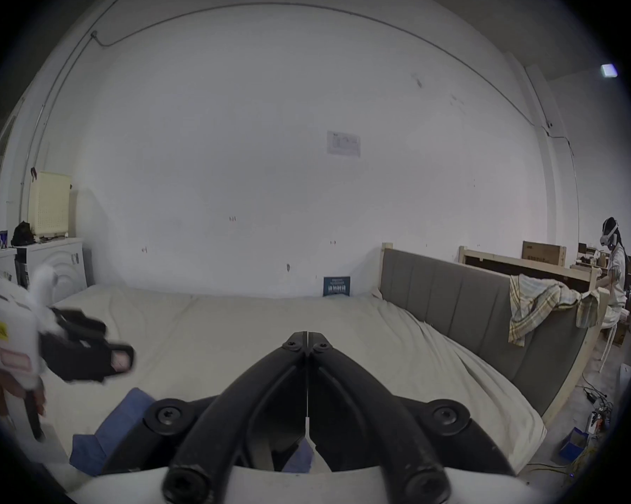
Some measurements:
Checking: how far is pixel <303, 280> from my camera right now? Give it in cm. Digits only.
122.3
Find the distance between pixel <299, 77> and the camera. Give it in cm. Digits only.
104.3
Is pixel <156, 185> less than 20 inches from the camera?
no
